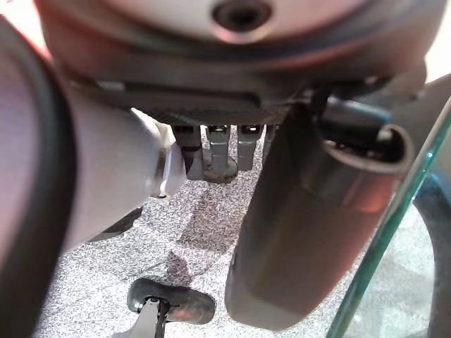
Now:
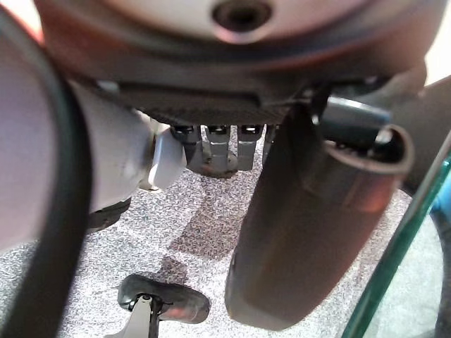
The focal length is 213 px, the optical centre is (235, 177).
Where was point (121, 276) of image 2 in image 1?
[129, 280]
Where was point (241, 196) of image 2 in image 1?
[241, 199]
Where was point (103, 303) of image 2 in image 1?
[114, 306]
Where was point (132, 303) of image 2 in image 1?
[141, 305]
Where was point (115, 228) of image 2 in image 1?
[122, 235]
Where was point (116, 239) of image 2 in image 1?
[123, 245]
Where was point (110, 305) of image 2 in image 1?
[120, 308]
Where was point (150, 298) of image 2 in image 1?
[158, 300]
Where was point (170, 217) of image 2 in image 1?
[173, 222]
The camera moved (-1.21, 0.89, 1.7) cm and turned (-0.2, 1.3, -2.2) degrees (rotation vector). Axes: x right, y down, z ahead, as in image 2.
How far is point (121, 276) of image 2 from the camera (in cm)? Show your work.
Same point in image 1: (129, 280)
Lens distortion: small
With the camera's turn undone = (129, 280) rotated by (0.2, -1.3, 2.2) degrees = (119, 276)
Shift in x = 119 - 121 = -2 px, too small to triangulate
Depth ≈ 46.9 cm
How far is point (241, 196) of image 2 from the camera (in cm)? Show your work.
Same point in image 1: (241, 199)
Lens distortion: small
With the camera's turn undone = (241, 199) rotated by (0.2, -1.3, 2.2) degrees = (235, 198)
Shift in x = 235 - 241 = -6 px, too small to triangulate
Depth ≈ 48.3 cm
